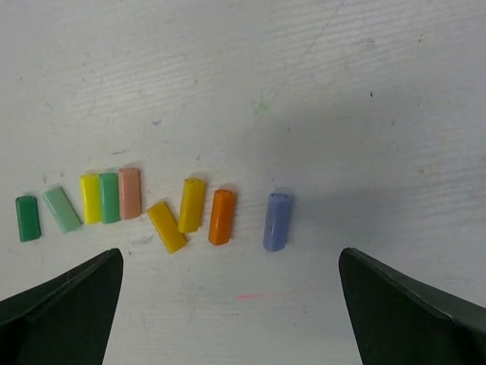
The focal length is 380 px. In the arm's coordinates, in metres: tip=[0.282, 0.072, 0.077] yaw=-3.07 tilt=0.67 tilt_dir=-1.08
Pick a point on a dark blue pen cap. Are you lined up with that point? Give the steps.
Dark blue pen cap: pixel (280, 202)
Going straight down, the gripper lands at: (269, 193)
Gap right in the picture ≈ 0.008 m
Gap up in the picture ≈ -0.004 m
Picture right, in the arm's axes = (cos(yaw), sin(yaw)) = (cos(-3.07), sin(-3.07)) = (-0.997, -0.072)
Picture up, in the arm's axes = (-sin(yaw), cos(yaw)) = (0.072, -0.997)
Move = gap right × picture right + gap up × picture up = 0.008 × (-0.997, -0.072) + (-0.004) × (0.072, -0.997) = (-0.008, 0.003) m
Goal = tip + move = (0.282, 0.072) + (-0.008, 0.003) = (0.274, 0.075) m
Length of the move = √((-0.008)² + 0.003²) = 0.009 m
Lined up (within 0.02 m)? 0.009 < 0.02, so yes
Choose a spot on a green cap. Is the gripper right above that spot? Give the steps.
Green cap: pixel (58, 202)
Going straight down, the gripper lands at: (269, 193)
Gap right in the picture ≈ -0.139 m
Gap up in the picture ≈ -0.016 m
Picture right, in the arm's axes = (cos(yaw), sin(yaw)) = (cos(-3.07), sin(-3.07)) = (-0.997, -0.072)
Picture up, in the arm's axes = (-sin(yaw), cos(yaw)) = (0.072, -0.997)
Move = gap right × picture right + gap up × picture up = -0.139 × (-0.997, -0.072) + (-0.016) × (0.072, -0.997) = (0.137, 0.026) m
Goal = tip + move = (0.282, 0.072) + (0.137, 0.026) = (0.419, 0.098) m
Length of the move = √(0.137² + 0.026²) = 0.139 m
Lined up (within 0.02 m)? 0.139 ≥ 0.02, so no
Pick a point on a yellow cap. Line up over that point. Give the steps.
Yellow cap: pixel (89, 181)
Going straight down, the gripper lands at: (269, 193)
Gap right in the picture ≈ -0.111 m
Gap up in the picture ≈ 0.001 m
Picture right, in the arm's axes = (cos(yaw), sin(yaw)) = (cos(-3.07), sin(-3.07)) = (-0.997, -0.072)
Picture up, in the arm's axes = (-sin(yaw), cos(yaw)) = (0.072, -0.997)
Move = gap right × picture right + gap up × picture up = -0.111 × (-0.997, -0.072) + 0.001 × (0.072, -0.997) = (0.111, 0.007) m
Goal = tip + move = (0.282, 0.072) + (0.111, 0.007) = (0.393, 0.079) m
Length of the move = √(0.111² + 0.007²) = 0.111 m
Lined up before moving (within 0.02 m)? 0.111 ≥ 0.02, so no
